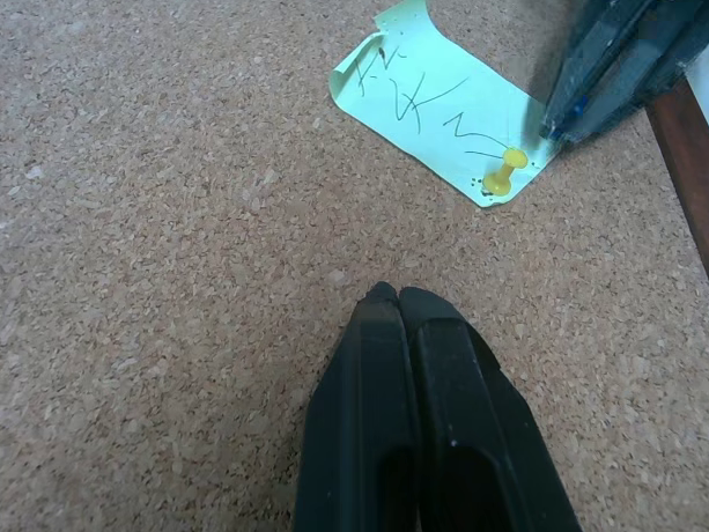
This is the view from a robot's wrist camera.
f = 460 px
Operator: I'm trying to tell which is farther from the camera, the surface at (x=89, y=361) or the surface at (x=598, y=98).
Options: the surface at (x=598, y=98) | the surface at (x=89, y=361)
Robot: the surface at (x=598, y=98)
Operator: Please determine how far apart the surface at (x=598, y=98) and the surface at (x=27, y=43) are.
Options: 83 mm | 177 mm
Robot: 177 mm
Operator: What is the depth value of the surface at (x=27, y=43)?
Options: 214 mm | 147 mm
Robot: 147 mm
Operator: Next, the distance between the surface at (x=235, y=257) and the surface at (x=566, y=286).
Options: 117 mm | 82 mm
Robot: 82 mm
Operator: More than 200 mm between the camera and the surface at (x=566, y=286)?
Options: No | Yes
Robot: No
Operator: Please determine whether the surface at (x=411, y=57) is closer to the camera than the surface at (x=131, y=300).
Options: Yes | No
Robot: No
